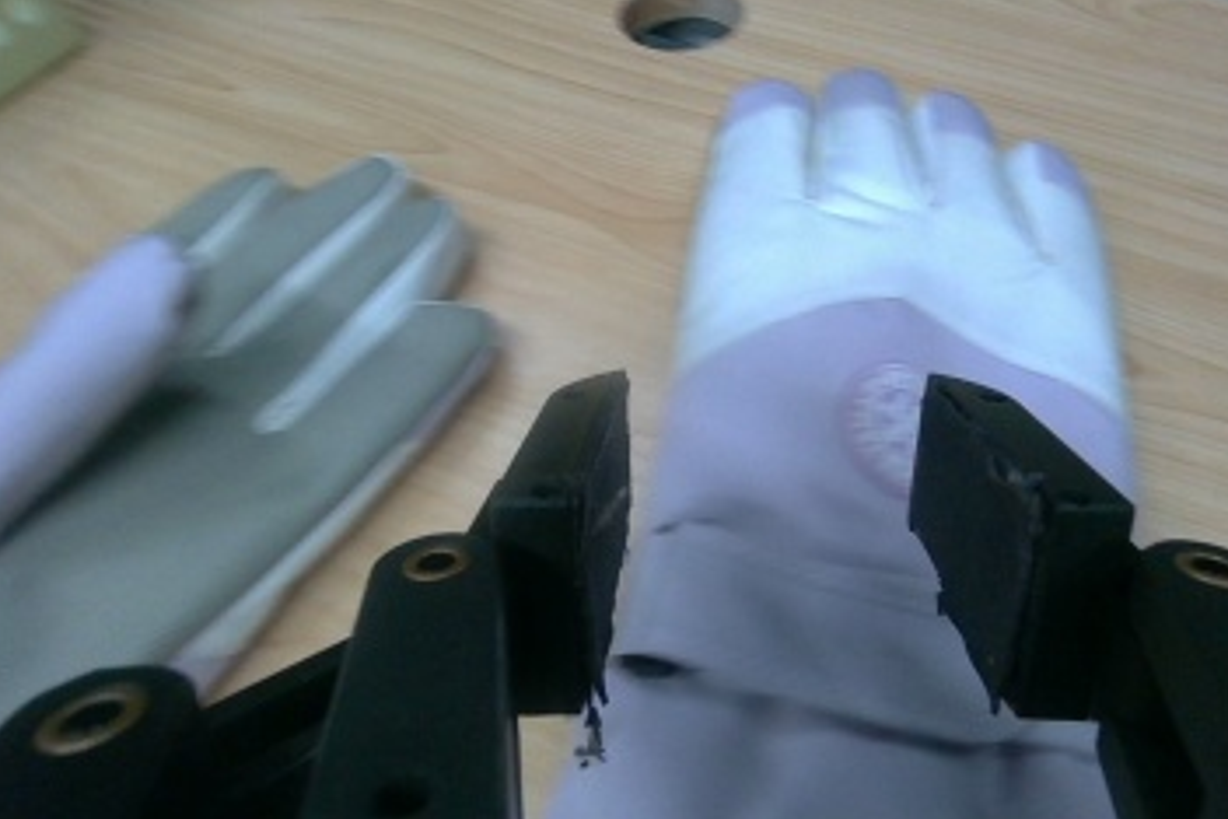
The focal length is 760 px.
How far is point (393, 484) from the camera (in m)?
0.196
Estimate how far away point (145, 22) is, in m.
0.315
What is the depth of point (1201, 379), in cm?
20.1
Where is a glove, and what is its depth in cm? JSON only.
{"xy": [309, 358], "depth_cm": 19.3}
